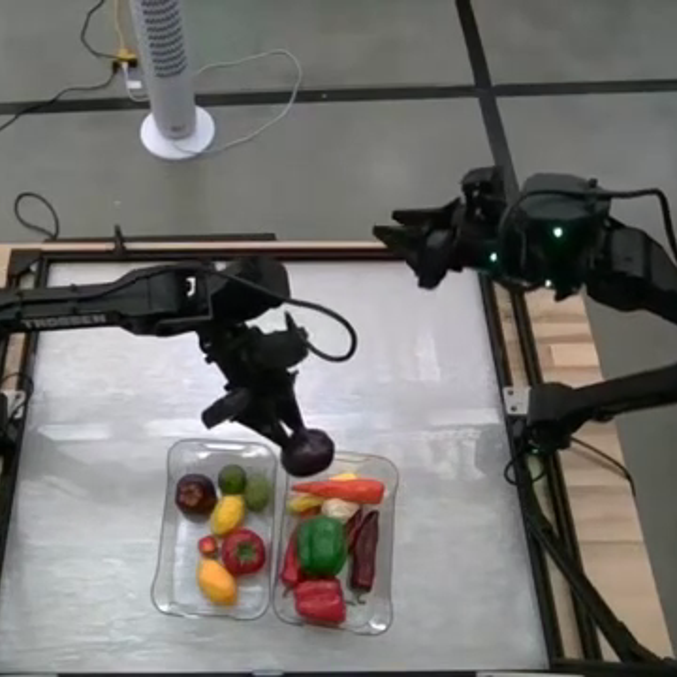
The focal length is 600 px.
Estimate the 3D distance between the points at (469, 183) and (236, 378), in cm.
33.2
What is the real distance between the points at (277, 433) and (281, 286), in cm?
17.6
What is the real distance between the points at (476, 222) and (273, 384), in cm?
30.3
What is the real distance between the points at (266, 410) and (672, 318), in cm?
44.2
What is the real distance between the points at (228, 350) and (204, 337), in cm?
3.4
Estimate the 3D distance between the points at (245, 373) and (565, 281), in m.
0.35
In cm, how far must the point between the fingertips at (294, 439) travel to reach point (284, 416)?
3.2
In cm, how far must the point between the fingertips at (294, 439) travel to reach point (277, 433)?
3.3
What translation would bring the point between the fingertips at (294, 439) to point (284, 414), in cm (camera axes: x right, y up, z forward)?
-1.1, 2.8, 1.5
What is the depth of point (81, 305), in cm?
65.8
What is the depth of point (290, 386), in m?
0.75
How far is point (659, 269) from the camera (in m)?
0.59
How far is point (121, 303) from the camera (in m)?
0.66
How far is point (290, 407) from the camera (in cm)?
74.3
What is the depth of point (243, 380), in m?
0.71
